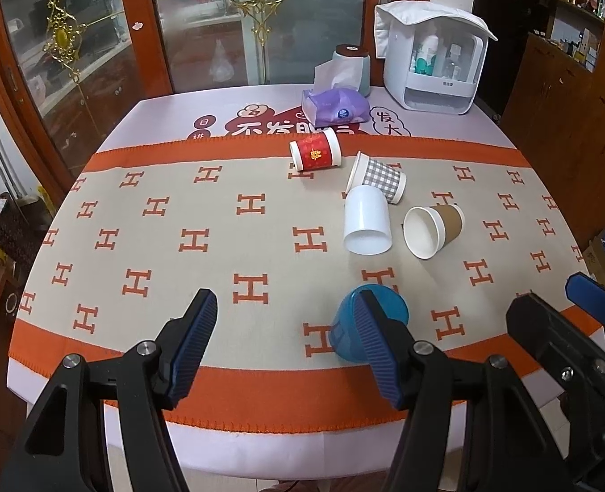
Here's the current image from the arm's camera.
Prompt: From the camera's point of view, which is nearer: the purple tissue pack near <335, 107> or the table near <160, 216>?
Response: The table.

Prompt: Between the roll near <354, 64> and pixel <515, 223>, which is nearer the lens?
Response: Pixel <515, 223>.

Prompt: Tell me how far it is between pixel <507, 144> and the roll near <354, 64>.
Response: 513 mm.

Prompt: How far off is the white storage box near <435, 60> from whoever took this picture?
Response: 536 mm.

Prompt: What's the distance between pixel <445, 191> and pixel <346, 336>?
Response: 366 mm.

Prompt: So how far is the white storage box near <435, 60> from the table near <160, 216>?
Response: 747 mm.

